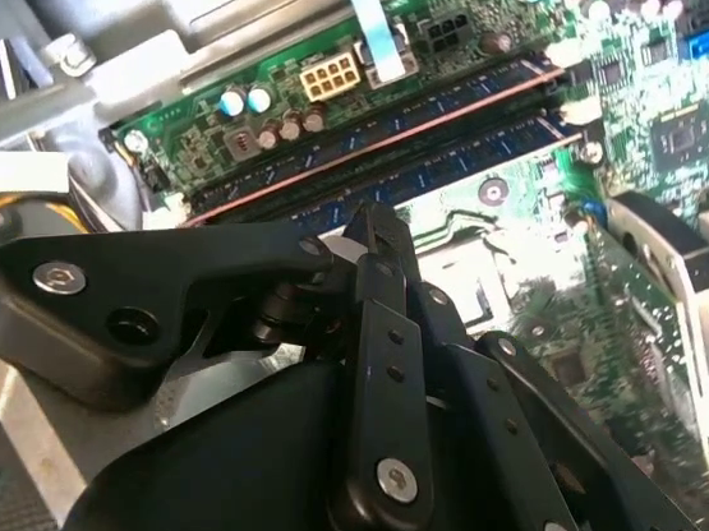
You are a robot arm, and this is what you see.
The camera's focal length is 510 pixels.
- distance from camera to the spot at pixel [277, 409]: 7 centimeters
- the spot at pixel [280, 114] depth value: 18 centimeters
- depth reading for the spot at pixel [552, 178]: 20 centimeters
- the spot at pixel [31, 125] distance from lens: 15 centimeters
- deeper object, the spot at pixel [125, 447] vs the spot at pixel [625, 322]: the spot at pixel [625, 322]
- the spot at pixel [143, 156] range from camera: 20 centimeters
